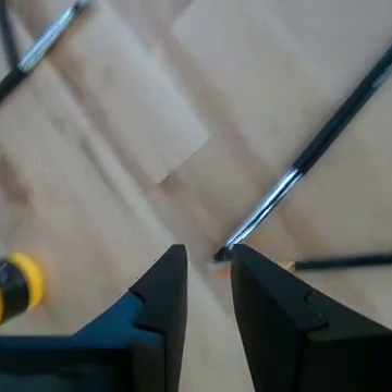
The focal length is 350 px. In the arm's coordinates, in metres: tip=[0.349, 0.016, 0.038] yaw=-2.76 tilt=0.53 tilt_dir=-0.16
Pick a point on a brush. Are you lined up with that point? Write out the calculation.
Brush: pixel (336, 124)
Spot straight below the gripper: (252, 231)
Gap right in the picture ≈ 0.031 m
Gap up in the picture ≈ 0.042 m
Picture right, in the arm's axes = (cos(yaw), sin(yaw)) = (cos(-2.76), sin(-2.76)) = (-0.928, -0.372)
Picture up, in the arm's axes = (-sin(yaw), cos(yaw)) = (0.372, -0.928)
Move = gap right × picture right + gap up × picture up = 0.031 × (-0.928, -0.372) + 0.042 × (0.372, -0.928) = (-0.013, -0.051) m
Target = tip + move = (0.349, 0.016) + (-0.013, -0.051) = (0.336, -0.035) m
Distance to move = √((-0.013)² + (-0.051)²) = 0.053 m
Lined up (within 0.02 m)? 0.053 ≥ 0.02, so no
